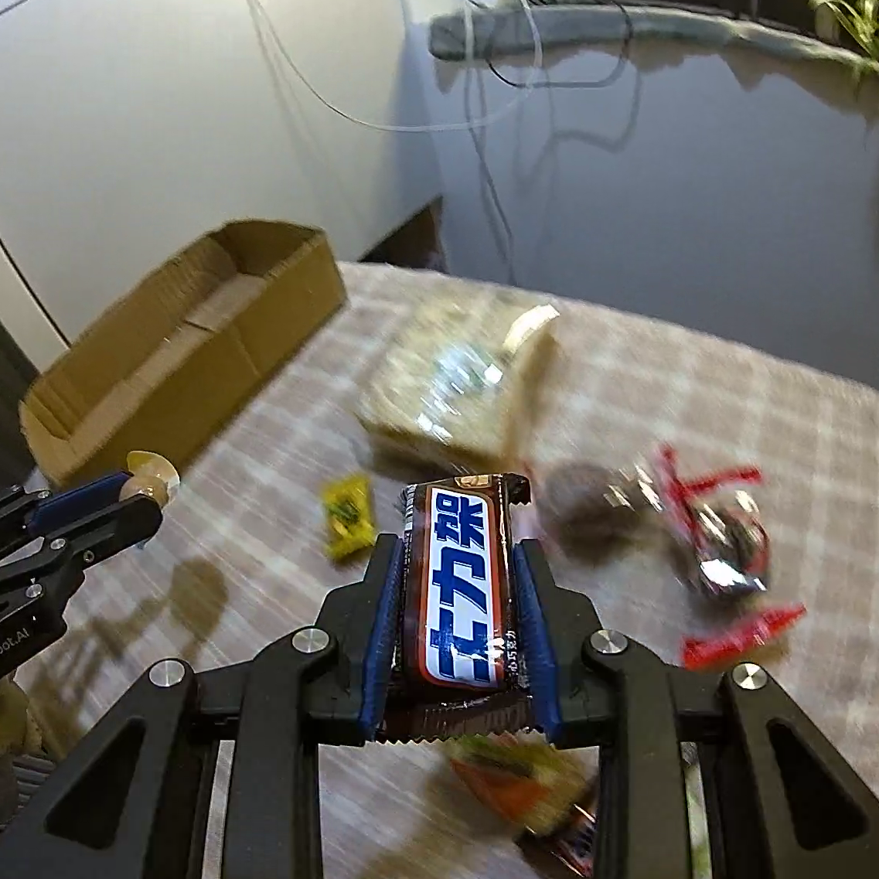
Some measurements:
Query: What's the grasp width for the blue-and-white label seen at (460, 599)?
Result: It measures about 1.6 centimeters.
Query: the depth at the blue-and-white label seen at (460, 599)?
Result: Roughly 10.1 centimeters from the viewpoint.
